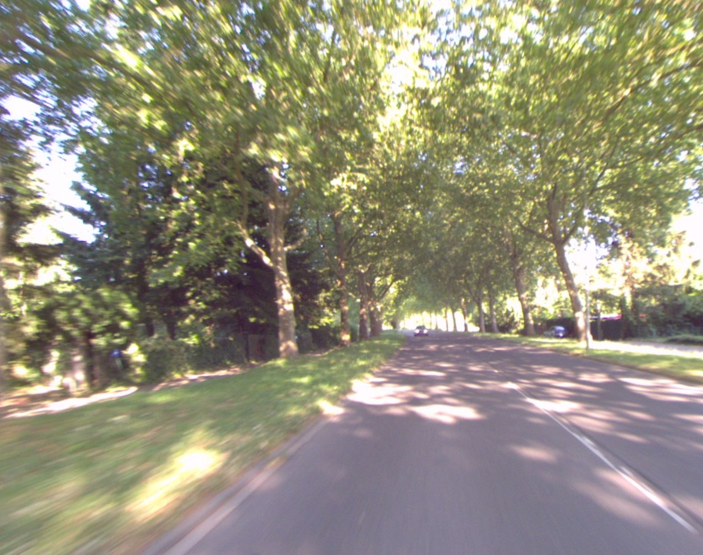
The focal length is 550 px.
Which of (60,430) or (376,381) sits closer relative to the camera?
(60,430)

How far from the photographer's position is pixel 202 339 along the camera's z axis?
90.3ft

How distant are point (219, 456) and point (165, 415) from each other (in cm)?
314

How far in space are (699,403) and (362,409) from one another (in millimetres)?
6309

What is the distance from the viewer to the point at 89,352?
62.1ft

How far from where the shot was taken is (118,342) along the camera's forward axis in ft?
63.9

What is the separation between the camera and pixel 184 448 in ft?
23.0

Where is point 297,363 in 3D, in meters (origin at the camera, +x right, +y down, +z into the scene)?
(-1.87, 3.34, 21.06)

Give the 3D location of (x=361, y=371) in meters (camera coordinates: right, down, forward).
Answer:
(0.42, 3.01, 17.17)

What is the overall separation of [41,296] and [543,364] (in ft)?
51.5

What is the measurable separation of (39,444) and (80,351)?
508 inches

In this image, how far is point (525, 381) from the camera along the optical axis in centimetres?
1342

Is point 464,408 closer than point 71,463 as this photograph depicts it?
No

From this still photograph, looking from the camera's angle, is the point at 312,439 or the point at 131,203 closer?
the point at 312,439

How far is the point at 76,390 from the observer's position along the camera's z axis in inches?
751

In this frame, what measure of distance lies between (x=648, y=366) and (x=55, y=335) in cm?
1853

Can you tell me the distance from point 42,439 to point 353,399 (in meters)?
6.10

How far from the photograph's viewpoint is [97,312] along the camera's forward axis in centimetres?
1858

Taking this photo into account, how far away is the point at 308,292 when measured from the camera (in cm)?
3649

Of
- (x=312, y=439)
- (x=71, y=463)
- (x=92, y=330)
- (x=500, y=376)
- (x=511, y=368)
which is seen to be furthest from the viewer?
(x=92, y=330)

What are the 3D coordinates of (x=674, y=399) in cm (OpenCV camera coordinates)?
(619, 231, 939)

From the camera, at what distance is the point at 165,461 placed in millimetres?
6377

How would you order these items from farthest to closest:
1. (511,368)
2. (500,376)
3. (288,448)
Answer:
(511,368) → (500,376) → (288,448)
